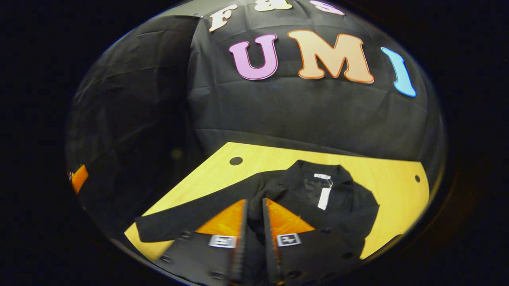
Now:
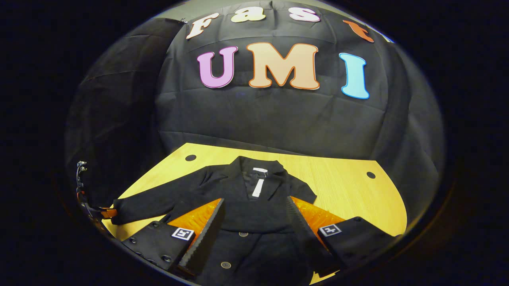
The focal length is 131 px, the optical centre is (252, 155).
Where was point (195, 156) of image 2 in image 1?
[241, 159]
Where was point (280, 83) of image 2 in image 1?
[334, 74]
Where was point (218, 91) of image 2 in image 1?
[261, 84]
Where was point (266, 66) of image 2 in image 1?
[316, 55]
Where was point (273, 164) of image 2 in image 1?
[337, 170]
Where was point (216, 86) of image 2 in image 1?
[259, 78]
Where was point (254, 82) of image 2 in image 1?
[304, 72]
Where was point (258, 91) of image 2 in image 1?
[308, 83]
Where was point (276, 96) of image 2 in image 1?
[330, 89]
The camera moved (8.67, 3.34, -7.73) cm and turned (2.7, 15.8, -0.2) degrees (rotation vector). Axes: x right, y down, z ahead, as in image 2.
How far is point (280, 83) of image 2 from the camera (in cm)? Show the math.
Match in image 1: (334, 74)
Lens distortion: too large to triangulate
Estimated depth ≈ 56.2 cm
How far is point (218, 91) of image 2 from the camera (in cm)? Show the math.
Match in image 1: (261, 84)
Lens distortion: too large to triangulate
Estimated depth ≈ 68.2 cm
